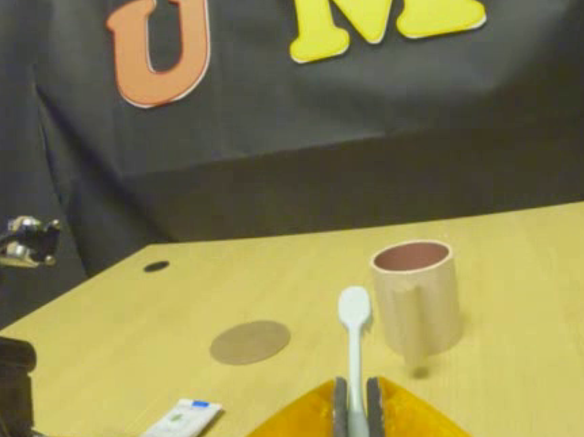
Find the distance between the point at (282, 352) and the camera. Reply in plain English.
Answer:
17.1 inches from the camera.
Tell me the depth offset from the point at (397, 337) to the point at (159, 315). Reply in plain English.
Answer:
By about 8.2 inches.
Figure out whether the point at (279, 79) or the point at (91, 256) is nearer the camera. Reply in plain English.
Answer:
The point at (279, 79) is in front.
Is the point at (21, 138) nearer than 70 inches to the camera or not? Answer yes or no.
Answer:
yes
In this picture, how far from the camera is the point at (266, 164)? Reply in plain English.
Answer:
Looks like 31.8 inches.
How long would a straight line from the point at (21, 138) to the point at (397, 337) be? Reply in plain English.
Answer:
~37.0 inches
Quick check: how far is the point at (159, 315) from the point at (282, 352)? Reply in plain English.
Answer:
~9.1 inches
